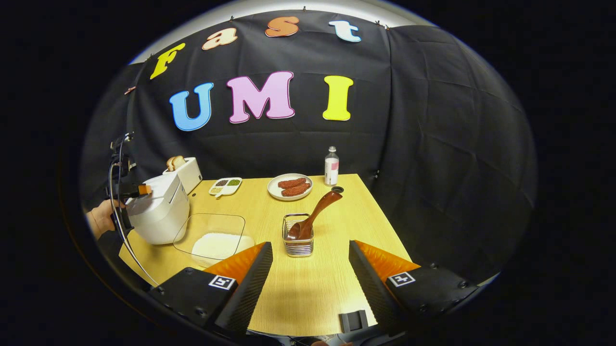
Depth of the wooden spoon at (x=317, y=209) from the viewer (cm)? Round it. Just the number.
35
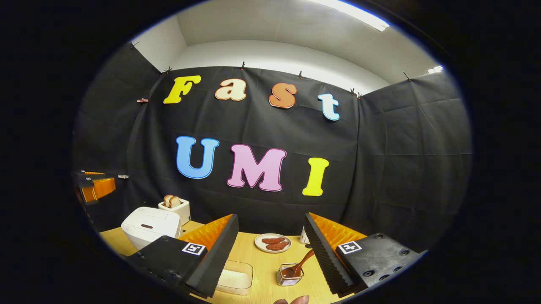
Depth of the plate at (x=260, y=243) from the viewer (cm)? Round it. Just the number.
60
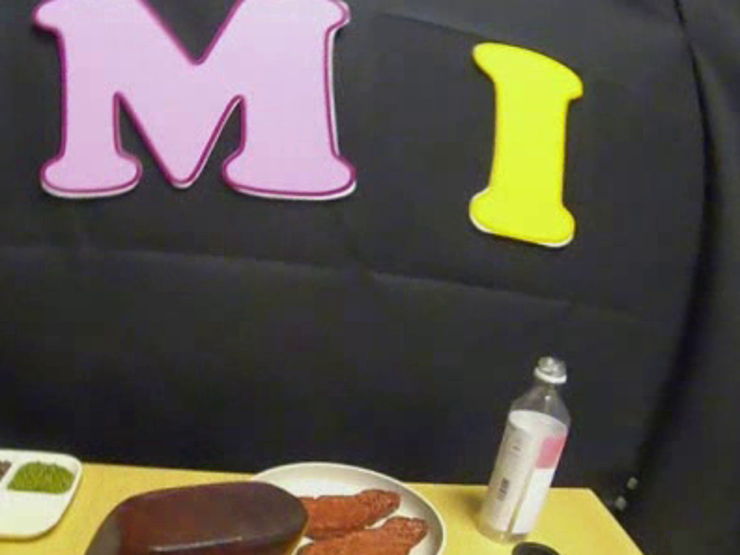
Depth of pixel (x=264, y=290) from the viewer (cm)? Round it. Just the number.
71
